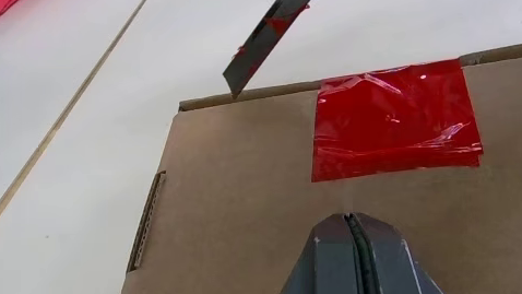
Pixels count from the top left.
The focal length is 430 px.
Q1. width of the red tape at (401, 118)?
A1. 45 mm

